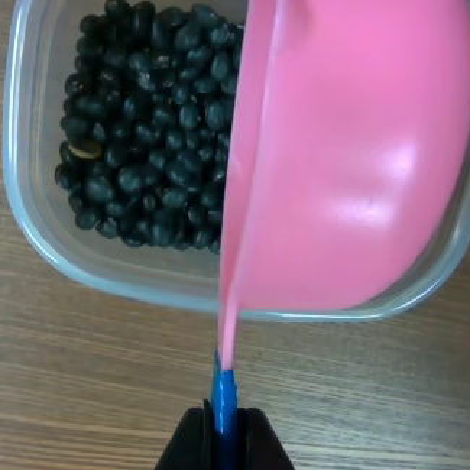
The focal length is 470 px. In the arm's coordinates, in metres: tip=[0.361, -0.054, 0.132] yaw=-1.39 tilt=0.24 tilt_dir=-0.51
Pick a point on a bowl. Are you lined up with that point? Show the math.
Bowl: at (165, 276)
Where the gripper would land: (195, 313)
Error right in the picture ≈ -0.010 m
Error up in the picture ≈ 0.012 m
Picture right, in the arm's axes = (cos(yaw), sin(yaw)) = (cos(-1.39), sin(-1.39)) = (0.180, -0.984)
Picture up, in the arm's axes = (-sin(yaw), cos(yaw)) = (0.984, 0.180)
Move = error right * picture right + error up * picture up = -0.010 * (0.180, -0.984) + 0.012 * (0.984, 0.180) = (0.010, 0.012) m
New position = tip + move = (0.361, -0.054) + (0.010, 0.012) = (0.371, -0.042) m
Distance to move = sqrt(0.010^2 + 0.012^2) = 0.016 m
Lined up (within 0.02 m)? 0.016 < 0.02, so yes
